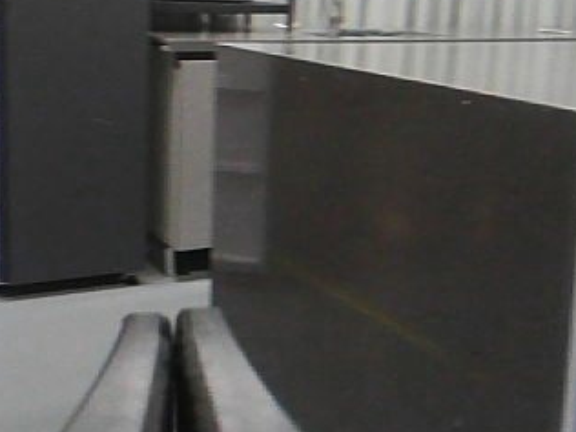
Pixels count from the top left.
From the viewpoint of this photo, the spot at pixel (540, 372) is 3.5 feet away.
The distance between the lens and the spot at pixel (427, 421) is 4.1 feet.
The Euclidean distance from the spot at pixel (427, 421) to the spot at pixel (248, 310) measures 1.5 feet.
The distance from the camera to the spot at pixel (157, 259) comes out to 10.8 feet.
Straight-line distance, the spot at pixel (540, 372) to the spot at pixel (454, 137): 0.9 feet.
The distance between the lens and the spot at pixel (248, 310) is 5.3 feet.
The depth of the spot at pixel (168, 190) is 10.3 feet.
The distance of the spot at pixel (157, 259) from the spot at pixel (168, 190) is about 1.0 feet.
